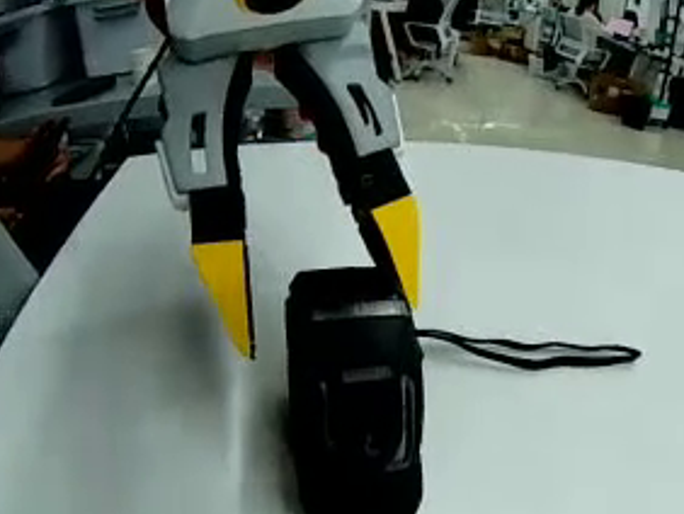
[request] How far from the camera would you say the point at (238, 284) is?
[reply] Maybe 19.8 cm.
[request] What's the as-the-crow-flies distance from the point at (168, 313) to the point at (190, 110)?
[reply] roughly 14.3 cm
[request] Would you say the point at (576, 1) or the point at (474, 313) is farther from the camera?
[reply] The point at (576, 1).
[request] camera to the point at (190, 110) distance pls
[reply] It's roughly 20.1 cm from the lens.
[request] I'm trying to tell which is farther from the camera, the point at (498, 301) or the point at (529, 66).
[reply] The point at (529, 66) is the farther one.
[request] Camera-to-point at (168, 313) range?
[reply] The camera is 30.0 cm from the point at (168, 313).
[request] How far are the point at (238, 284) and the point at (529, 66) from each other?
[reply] About 555.1 cm, straight-line.
